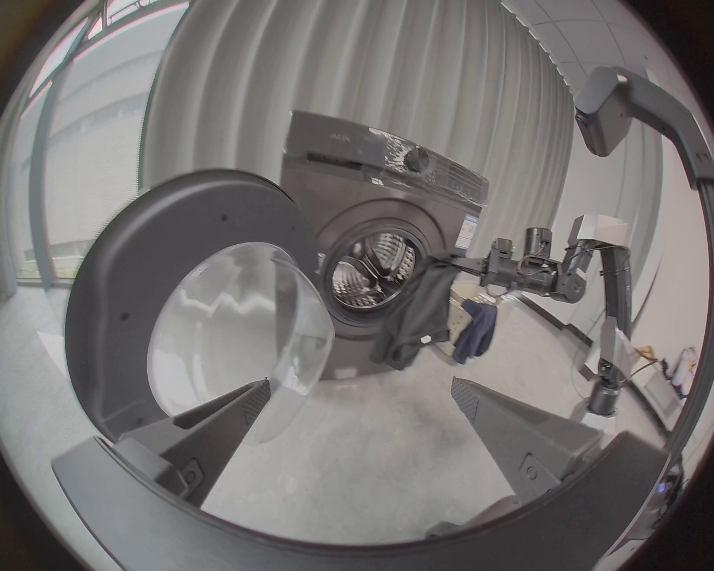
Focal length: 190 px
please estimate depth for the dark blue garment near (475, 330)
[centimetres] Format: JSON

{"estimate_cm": 80.1}

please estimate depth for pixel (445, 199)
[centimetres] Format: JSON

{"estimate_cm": 46.6}

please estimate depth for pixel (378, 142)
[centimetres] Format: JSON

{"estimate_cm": 35.7}

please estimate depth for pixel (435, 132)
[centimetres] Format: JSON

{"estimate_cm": 82.4}

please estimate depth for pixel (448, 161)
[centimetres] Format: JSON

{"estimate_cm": 42.0}

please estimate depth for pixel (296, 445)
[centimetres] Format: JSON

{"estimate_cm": 47.2}

